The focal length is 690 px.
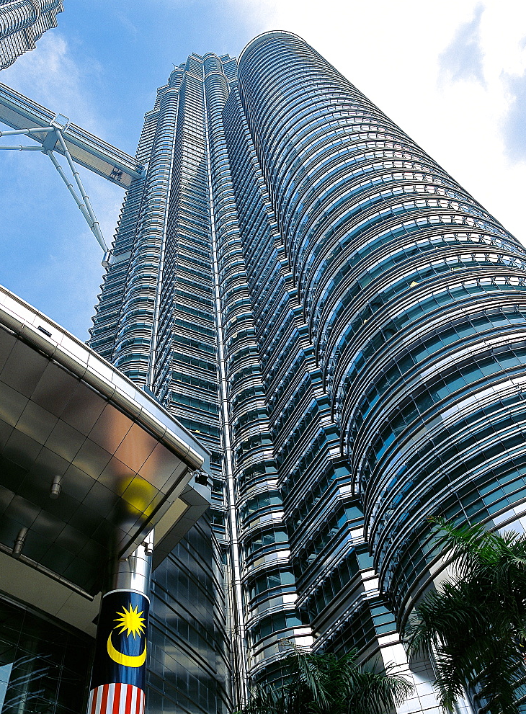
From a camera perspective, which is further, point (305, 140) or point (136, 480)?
point (305, 140)

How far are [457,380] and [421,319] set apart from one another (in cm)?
505

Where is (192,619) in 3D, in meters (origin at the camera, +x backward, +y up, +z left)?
(-33.94, -13.02, 3.51)

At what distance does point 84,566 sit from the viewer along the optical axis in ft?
85.0

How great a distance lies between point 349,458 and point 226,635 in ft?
41.8

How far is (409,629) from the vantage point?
66.0 feet

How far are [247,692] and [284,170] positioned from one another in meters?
45.0

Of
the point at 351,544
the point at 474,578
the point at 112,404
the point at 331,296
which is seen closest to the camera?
the point at 474,578

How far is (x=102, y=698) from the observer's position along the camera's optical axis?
68.0ft

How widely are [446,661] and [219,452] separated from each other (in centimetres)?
4203

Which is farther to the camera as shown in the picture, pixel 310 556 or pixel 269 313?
pixel 269 313

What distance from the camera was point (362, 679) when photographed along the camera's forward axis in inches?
921

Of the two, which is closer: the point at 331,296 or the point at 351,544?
the point at 351,544

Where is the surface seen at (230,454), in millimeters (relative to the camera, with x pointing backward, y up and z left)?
(-59000, -8431, 2821)

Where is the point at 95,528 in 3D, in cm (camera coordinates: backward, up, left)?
(-2512, -628, 614)

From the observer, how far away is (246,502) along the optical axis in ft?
169

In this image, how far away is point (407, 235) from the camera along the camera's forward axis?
4414 centimetres

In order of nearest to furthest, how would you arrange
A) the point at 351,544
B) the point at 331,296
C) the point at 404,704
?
the point at 404,704, the point at 351,544, the point at 331,296

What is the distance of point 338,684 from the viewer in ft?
75.5

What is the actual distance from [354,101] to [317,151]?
14865 mm

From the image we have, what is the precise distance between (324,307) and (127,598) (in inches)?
1112

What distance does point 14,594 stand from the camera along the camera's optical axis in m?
24.5

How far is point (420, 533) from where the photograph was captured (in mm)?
31359
